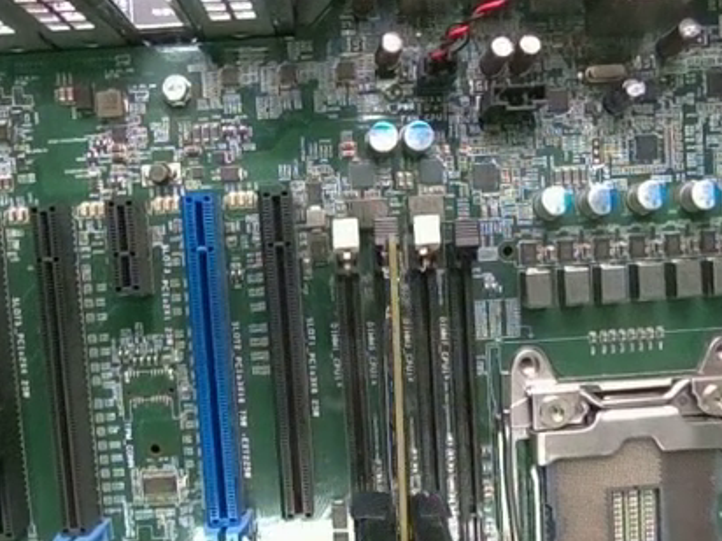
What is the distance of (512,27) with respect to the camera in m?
0.19

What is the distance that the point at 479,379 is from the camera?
0.19 meters

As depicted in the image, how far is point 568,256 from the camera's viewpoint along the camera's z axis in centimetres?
19.4

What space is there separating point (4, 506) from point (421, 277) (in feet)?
0.43

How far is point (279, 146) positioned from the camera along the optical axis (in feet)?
0.63

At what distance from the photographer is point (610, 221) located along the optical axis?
195 millimetres

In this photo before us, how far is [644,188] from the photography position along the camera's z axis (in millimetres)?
187

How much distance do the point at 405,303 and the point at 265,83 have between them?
0.07 m

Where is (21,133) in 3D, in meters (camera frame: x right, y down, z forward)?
(-0.094, -0.038, 0.190)

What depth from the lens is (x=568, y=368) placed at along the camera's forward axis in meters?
0.20

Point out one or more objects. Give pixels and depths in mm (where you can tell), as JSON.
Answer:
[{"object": "ram", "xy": [402, 400]}, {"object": "CPU socket", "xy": [635, 487], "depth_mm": 194}]

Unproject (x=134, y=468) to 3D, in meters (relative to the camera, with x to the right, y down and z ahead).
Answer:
(-0.064, 0.056, 0.192)

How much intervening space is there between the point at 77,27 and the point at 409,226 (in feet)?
0.33

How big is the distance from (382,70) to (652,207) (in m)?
0.08

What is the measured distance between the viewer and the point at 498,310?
0.637ft
